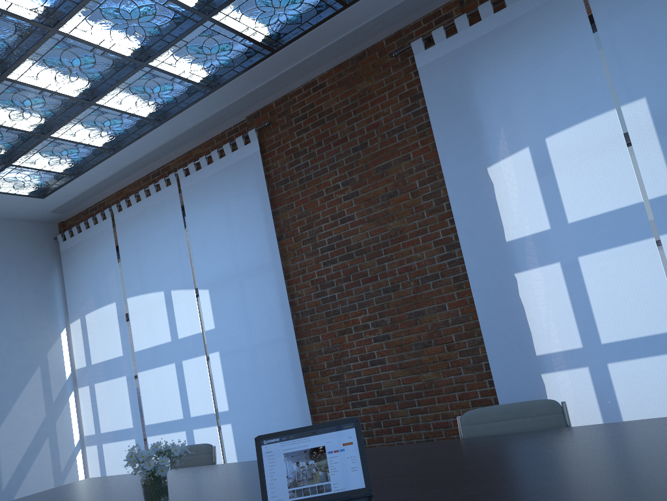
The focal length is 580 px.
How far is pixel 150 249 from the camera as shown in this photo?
22.3ft

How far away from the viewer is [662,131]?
12.4 ft

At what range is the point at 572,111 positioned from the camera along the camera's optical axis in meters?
4.11

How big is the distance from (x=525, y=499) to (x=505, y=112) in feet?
11.2

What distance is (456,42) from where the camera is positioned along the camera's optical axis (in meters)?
4.63

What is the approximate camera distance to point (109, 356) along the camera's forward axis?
7206 mm

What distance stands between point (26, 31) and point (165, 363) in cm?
372

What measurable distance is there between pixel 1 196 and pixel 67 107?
228cm

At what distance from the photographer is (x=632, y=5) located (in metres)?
3.90

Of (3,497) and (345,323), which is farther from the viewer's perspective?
(3,497)

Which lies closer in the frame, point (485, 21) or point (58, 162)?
point (485, 21)

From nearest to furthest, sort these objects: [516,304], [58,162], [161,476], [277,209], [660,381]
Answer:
[161,476]
[660,381]
[516,304]
[277,209]
[58,162]

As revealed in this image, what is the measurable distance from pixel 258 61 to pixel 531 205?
2647 mm

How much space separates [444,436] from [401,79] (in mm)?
3038

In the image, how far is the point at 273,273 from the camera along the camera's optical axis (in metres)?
5.69

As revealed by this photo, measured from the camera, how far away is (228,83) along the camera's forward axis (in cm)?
532

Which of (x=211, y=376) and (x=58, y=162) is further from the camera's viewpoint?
(x=211, y=376)

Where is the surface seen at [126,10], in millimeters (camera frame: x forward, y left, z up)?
(4094, 1467, 1861)

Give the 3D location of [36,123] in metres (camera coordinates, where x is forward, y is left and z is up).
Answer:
(5.35, 2.76, 1.39)

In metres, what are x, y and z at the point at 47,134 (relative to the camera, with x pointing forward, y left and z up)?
(5.57, 2.76, 1.35)

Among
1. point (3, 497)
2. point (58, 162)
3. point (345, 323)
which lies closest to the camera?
point (345, 323)

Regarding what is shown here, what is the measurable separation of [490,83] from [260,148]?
2446 mm

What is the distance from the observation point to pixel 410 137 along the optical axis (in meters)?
4.94
